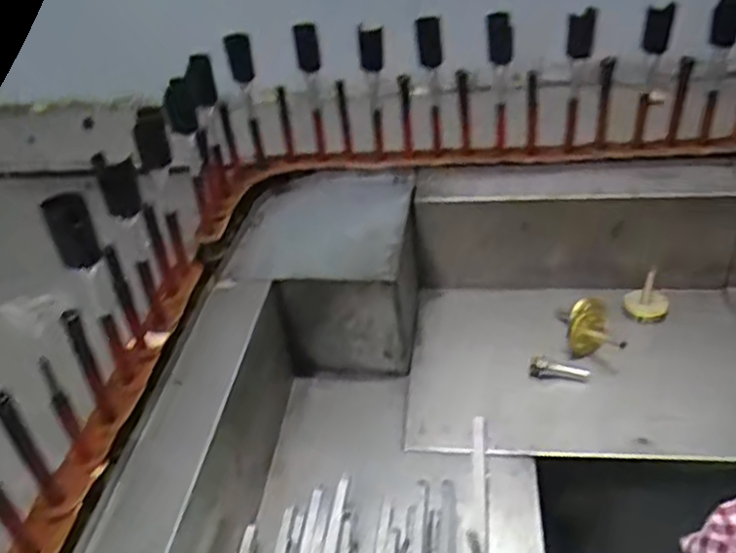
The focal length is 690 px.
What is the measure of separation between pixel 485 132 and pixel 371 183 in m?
0.20

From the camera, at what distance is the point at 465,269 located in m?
1.14

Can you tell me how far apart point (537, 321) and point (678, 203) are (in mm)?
294

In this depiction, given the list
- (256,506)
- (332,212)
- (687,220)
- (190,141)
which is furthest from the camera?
(332,212)

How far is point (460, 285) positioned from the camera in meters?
1.16

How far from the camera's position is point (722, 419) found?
917 millimetres

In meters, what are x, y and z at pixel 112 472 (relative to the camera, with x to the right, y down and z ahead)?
(-0.261, 0.201, 0.705)

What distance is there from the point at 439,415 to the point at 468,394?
4.8 cm

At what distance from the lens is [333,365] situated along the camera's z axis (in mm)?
1007

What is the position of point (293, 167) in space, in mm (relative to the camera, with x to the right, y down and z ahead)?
(-122, -178, 1133)

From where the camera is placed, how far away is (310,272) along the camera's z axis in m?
1.22

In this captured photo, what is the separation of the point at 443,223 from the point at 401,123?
17.2 centimetres

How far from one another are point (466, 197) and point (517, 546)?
0.52 meters

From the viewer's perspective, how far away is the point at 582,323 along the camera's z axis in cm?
101.6

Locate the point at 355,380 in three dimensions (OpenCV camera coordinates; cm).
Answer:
(-1.8, 15.1, 100.3)

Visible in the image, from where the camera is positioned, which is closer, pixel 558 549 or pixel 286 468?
pixel 286 468

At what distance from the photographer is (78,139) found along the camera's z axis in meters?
1.45

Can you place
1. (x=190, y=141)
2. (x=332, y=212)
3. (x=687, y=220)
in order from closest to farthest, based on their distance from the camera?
(x=190, y=141) < (x=687, y=220) < (x=332, y=212)

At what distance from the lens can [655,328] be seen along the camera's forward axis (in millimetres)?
1045

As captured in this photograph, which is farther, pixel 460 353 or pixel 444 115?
pixel 444 115

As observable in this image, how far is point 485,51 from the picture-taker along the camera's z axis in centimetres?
103.0

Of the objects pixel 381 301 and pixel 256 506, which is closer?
pixel 256 506
